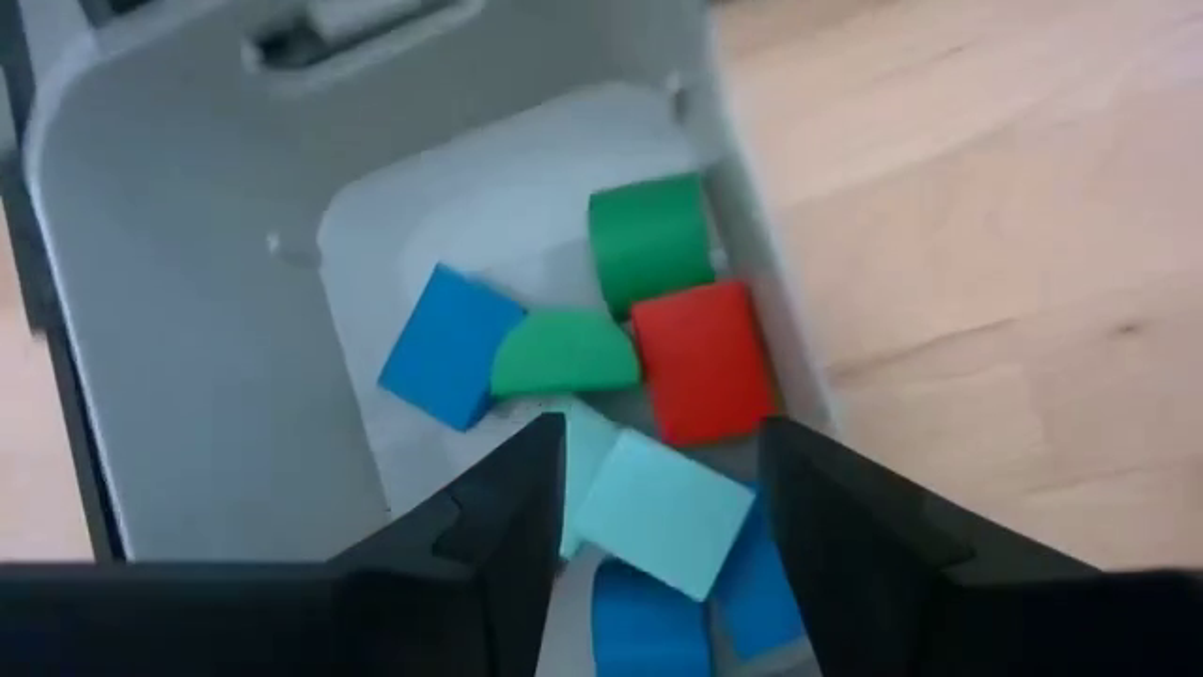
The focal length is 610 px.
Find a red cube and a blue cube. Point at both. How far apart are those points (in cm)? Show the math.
Red cube: at (702, 360), depth ≈ 15.0 cm
Blue cube: at (446, 346), depth ≈ 16.6 cm
Offset across the image ≈ 6.7 cm
Depth offset = 16.6 - 15.0 = 1.6 cm
Straight-line distance = sqrt(offset across the image^2 + depth offset^2) = sqrt(6.7^2 + 1.6^2) = 6.9 cm
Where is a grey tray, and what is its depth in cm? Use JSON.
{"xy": [205, 284], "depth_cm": 15.3}
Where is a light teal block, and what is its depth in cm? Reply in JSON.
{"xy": [662, 531], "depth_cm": 14.3}
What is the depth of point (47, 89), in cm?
12.3
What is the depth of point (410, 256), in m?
0.191
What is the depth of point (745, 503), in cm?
13.9
